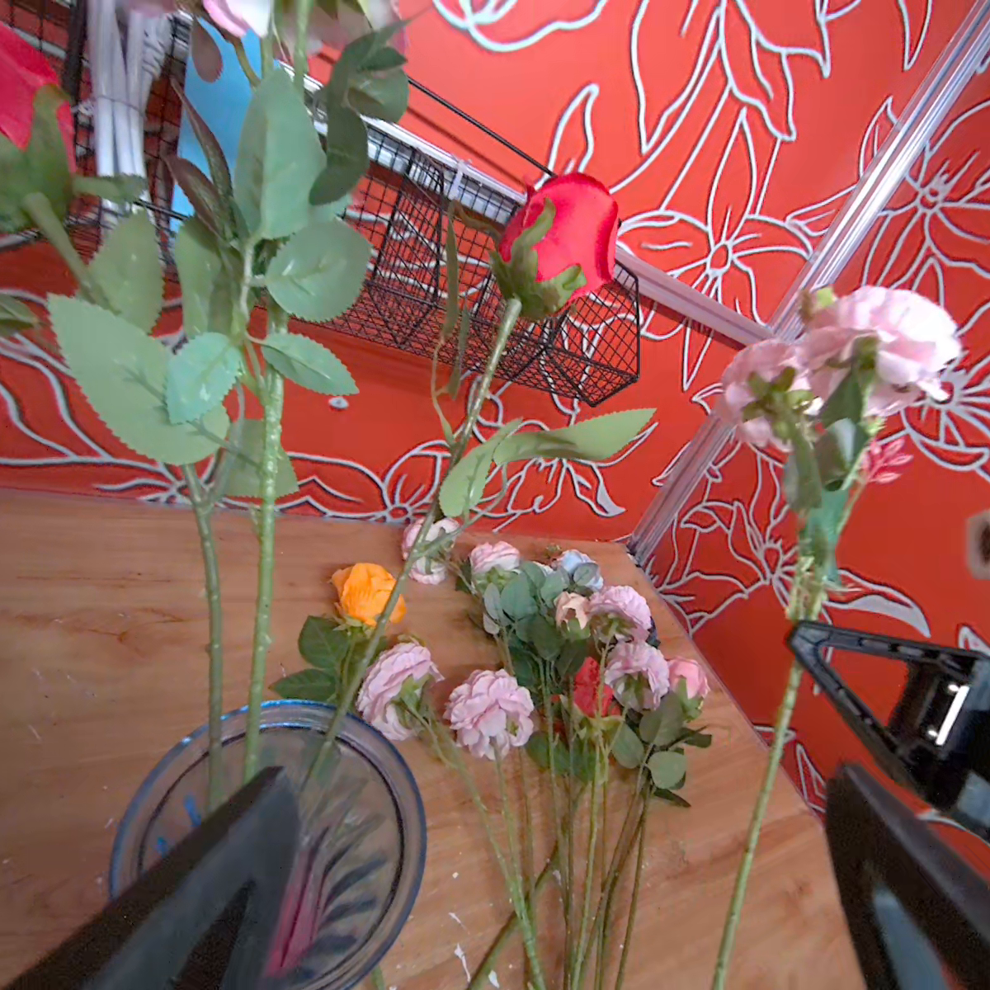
For the orange bloom versus the red rose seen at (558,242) in the camera frame, the vertical direction is down.
Along the camera's depth axis, the orange bloom relative to the red rose is farther.
Horizontal move in the image needed to bring the red rose to the orange bloom: left.
